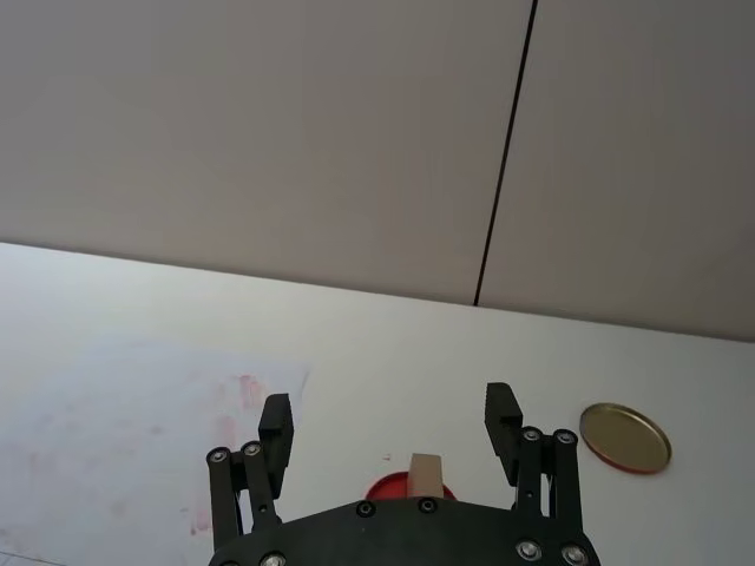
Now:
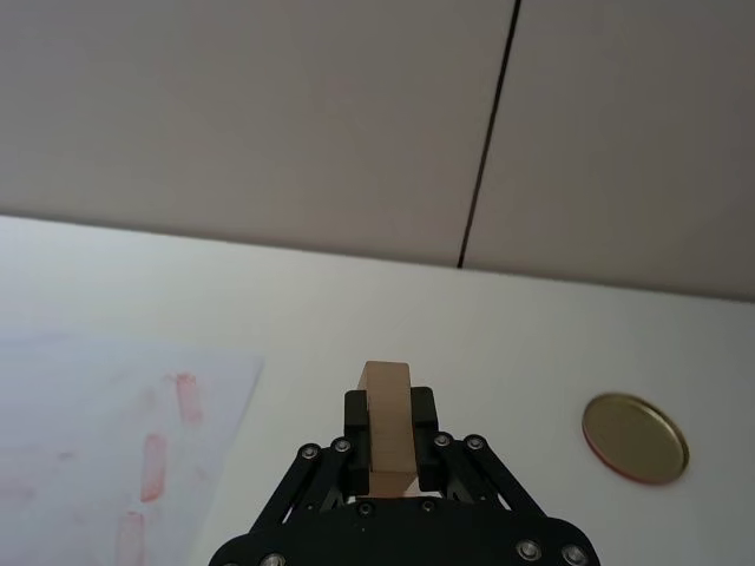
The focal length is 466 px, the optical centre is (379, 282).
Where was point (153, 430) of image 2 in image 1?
[222, 415]
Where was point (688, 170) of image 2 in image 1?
[661, 223]
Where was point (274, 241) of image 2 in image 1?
[317, 279]
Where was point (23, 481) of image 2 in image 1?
[121, 445]
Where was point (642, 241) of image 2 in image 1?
[630, 283]
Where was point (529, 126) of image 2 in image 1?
[528, 186]
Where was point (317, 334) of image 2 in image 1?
[354, 350]
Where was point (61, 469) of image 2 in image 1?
[150, 439]
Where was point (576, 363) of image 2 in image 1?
[574, 380]
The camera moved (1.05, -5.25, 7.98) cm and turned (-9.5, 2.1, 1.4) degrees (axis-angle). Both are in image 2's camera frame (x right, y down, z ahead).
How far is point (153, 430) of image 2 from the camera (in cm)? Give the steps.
Match in image 1: (222, 415)
Lens distortion: small
Without the rotation = (222, 415) rotated by (9.5, -2.1, -1.4) degrees = (211, 340)
Parallax in y = 340 − 430 = -90 px
Pixels from centre = 340 − 282 = 58 px
Depth = (focal length × move down − pixels from centre × move ahead) / parallax = (466 × (-5.25) − 58 × 7.98) / (-90) = (-2446.5 − 462.84) / (-90) = -2909.34 / (-90) = 32.3 cm
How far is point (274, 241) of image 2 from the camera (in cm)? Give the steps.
Match in image 1: (317, 279)
Lens distortion: small
Without the rotation = (317, 279) rotated by (9.5, -2.1, -1.4) degrees = (297, 202)
Parallax in y = 202 − 241 = -39 px
Pixels from centre = 202 − 282 = -80 px
Depth = (focal length × move down − pixels from centre × move ahead) / parallax = (466 × (-5.25) − (-80) × 7.98) / (-39) = (-2446.5 − (-638.4)) / (-39) = -1808.1 / (-39) = 46.4 cm
